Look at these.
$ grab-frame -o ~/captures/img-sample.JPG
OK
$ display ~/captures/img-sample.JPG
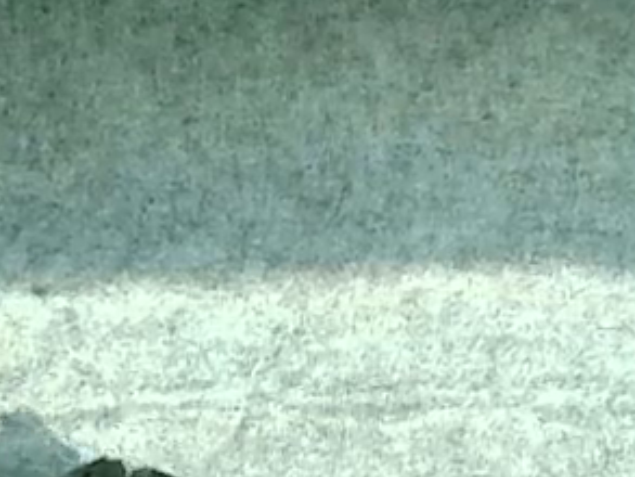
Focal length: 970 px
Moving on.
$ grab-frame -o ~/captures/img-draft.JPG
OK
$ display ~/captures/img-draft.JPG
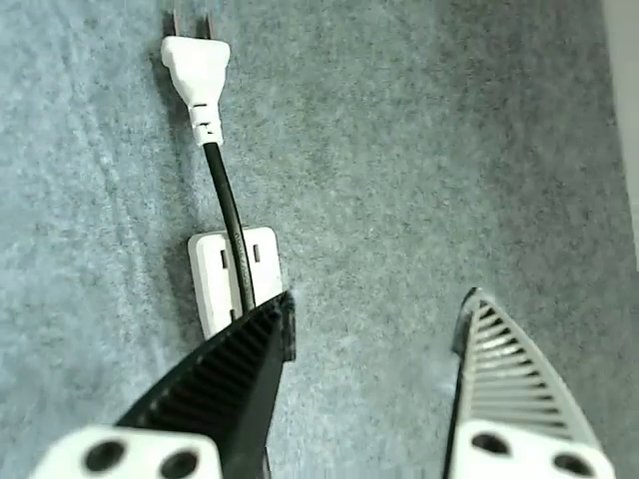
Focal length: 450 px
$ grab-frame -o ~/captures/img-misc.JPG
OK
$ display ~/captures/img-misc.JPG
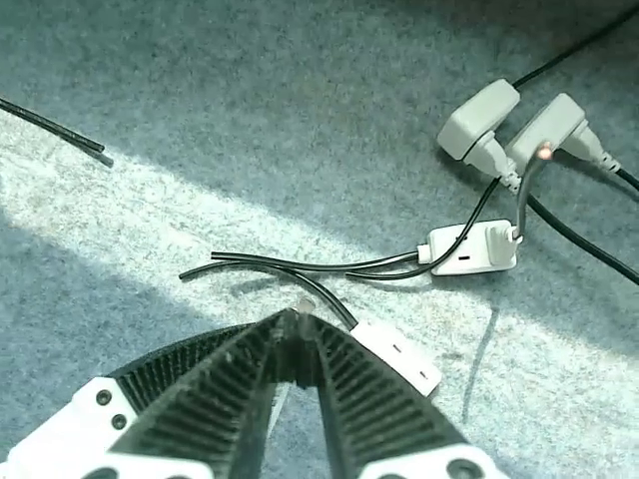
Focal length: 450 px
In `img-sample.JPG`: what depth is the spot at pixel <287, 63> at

27.8 centimeters

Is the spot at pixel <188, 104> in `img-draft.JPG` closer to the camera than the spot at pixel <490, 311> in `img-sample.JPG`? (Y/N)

Y

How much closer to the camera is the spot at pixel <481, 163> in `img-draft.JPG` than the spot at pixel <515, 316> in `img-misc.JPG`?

4.9 centimeters

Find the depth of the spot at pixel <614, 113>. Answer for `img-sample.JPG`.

28.7 centimeters

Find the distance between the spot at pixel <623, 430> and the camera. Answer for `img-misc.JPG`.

27.3 centimeters

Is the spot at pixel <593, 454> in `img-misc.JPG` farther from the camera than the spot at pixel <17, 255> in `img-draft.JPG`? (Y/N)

Y

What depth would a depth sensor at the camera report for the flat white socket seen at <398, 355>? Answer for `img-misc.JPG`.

28.0 centimeters

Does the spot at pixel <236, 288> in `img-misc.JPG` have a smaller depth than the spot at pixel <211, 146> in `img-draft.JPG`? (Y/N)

N

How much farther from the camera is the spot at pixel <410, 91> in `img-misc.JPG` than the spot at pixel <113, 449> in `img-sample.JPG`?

5.4 centimeters

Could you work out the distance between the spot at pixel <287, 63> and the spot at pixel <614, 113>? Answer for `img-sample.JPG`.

9.2 centimeters

